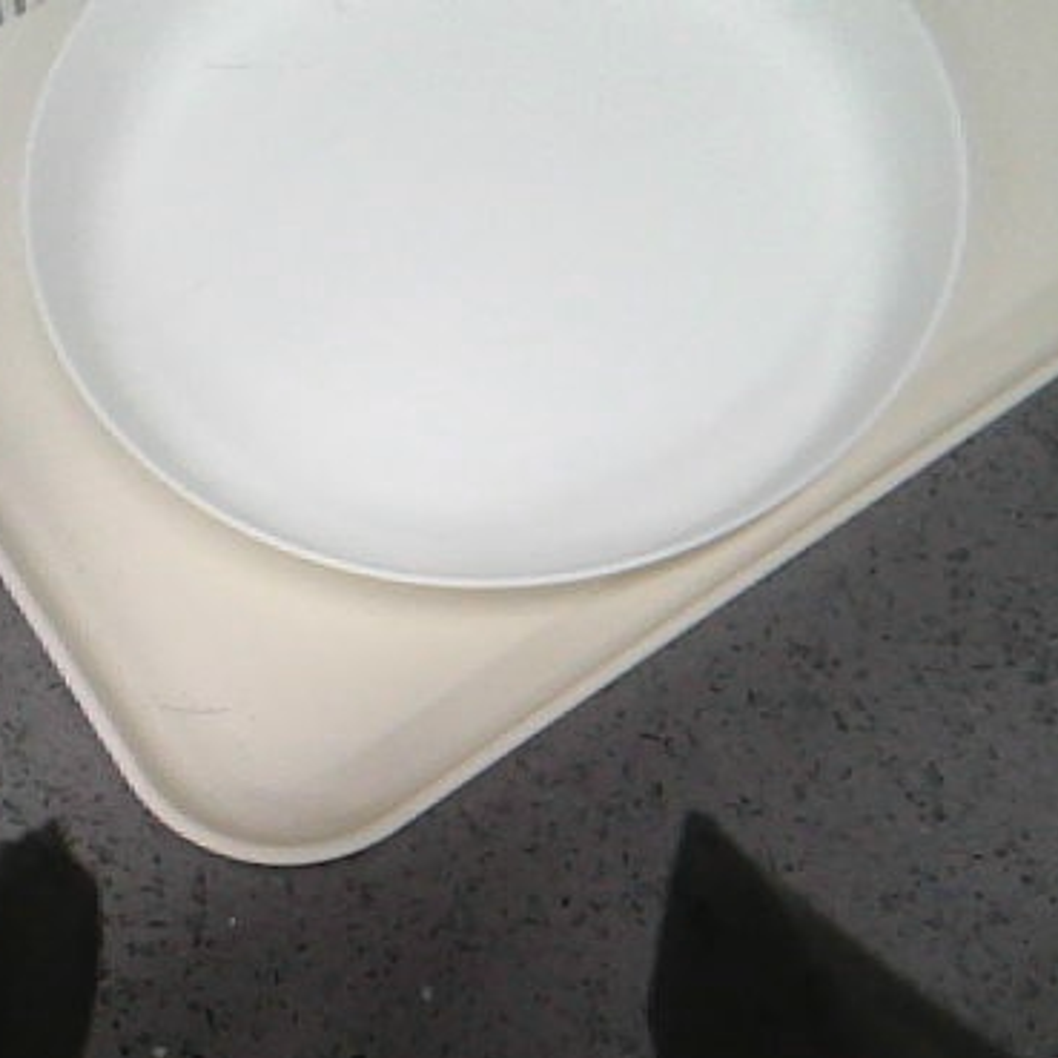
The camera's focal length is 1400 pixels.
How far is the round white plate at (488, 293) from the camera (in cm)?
26.8
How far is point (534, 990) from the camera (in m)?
0.239
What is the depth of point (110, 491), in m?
0.278
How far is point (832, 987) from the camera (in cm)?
9.0
